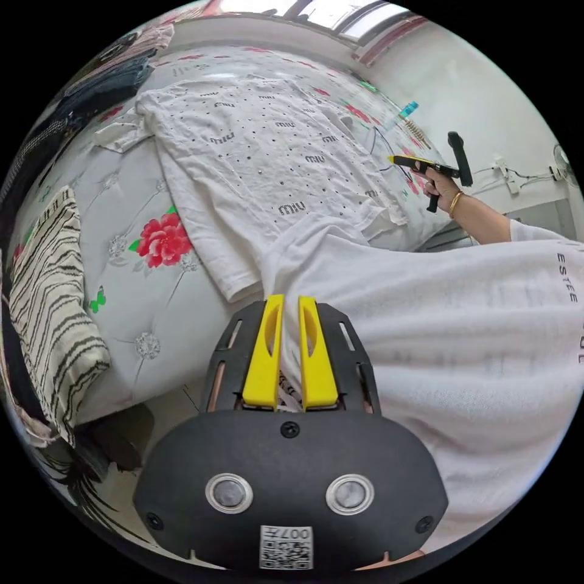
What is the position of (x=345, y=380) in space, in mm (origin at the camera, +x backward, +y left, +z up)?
(-67, -22, -37)

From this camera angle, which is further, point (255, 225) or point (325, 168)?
point (325, 168)

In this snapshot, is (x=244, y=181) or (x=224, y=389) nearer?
(x=224, y=389)

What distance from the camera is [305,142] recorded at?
300mm

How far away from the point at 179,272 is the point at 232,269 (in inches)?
2.96

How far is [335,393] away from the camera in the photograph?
62 millimetres

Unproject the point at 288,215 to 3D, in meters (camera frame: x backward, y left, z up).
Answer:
(-0.264, 0.011, 0.133)

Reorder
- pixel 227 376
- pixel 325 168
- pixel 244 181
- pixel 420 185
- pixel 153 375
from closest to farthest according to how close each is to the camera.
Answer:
pixel 227 376 → pixel 153 375 → pixel 244 181 → pixel 325 168 → pixel 420 185

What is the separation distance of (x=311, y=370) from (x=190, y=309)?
189mm

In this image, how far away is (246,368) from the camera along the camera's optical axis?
0.231ft

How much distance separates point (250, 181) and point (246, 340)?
27.2 centimetres

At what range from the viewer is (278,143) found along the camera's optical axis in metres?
0.272

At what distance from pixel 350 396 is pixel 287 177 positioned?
334 mm

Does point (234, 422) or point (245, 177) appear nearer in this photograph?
point (234, 422)

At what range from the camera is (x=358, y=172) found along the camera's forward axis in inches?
13.51

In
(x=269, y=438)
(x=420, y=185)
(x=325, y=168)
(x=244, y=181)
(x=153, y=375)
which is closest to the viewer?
(x=269, y=438)

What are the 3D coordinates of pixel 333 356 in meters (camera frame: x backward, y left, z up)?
(-0.078, -0.018, -0.029)

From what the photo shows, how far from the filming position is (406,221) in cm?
40.6

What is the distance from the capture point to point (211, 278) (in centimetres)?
20.8

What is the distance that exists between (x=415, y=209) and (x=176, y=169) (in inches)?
26.94

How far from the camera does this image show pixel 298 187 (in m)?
0.278

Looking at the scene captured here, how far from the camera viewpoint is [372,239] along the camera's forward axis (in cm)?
33.2

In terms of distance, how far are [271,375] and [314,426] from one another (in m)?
0.030
